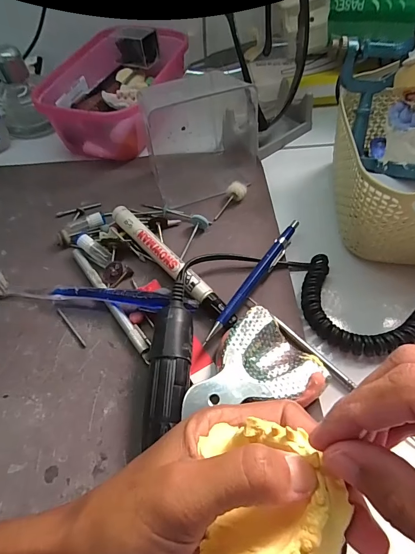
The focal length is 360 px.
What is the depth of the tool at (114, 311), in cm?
28.0
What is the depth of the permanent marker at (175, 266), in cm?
28.8
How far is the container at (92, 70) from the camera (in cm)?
41.0
